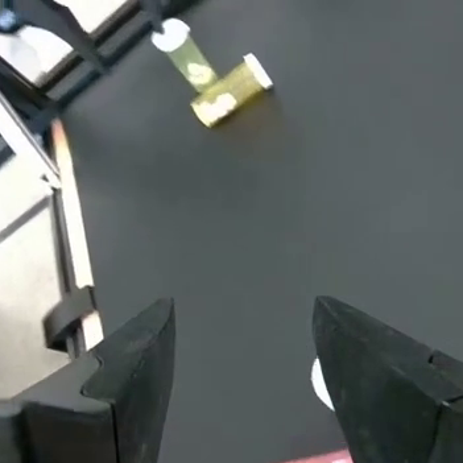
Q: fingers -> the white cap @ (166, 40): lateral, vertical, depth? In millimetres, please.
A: 40 mm to the left, 86 mm up and 281 mm forward
